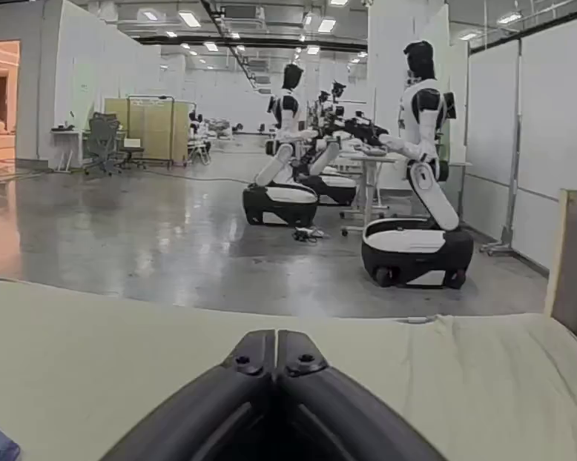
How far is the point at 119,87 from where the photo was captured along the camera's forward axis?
282.93 inches

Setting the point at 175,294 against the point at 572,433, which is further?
the point at 175,294

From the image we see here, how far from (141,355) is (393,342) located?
1.965ft

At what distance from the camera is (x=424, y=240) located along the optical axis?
8.239ft

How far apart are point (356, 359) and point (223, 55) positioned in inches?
290.38

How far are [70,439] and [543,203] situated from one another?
10.186 ft

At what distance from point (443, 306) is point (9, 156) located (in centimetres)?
729.5

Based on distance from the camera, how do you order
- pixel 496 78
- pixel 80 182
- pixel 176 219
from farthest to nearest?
pixel 80 182 → pixel 176 219 → pixel 496 78

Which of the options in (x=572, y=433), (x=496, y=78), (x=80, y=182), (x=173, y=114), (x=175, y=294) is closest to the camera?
(x=572, y=433)

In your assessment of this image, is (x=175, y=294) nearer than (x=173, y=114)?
Yes

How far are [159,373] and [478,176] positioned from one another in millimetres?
3651

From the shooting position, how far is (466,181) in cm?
398.2

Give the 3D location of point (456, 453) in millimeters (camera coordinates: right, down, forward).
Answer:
(277, 382, 618)

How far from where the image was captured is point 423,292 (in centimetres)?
252.4

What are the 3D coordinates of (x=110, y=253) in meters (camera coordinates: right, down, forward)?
(-1.329, 0.201, 2.984)

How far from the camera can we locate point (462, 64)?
3.906m

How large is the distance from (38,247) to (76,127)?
459.3cm

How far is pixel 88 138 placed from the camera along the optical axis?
6296 millimetres

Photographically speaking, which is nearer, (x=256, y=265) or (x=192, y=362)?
(x=192, y=362)

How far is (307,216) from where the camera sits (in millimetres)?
3901

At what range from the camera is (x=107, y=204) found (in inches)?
176.96

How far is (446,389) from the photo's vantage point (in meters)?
0.807

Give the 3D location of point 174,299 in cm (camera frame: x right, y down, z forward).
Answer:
(-63.3, 40.1, 230.6)
